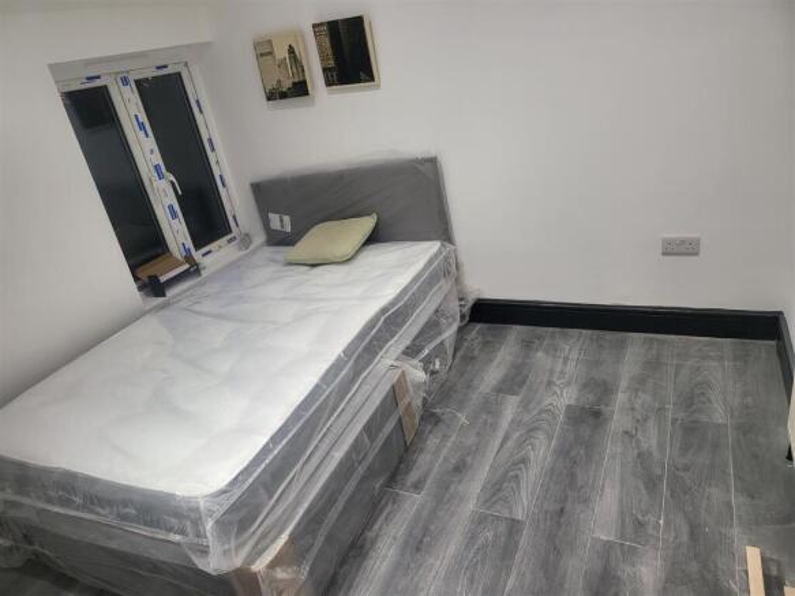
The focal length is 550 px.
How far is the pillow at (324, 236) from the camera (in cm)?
286.7
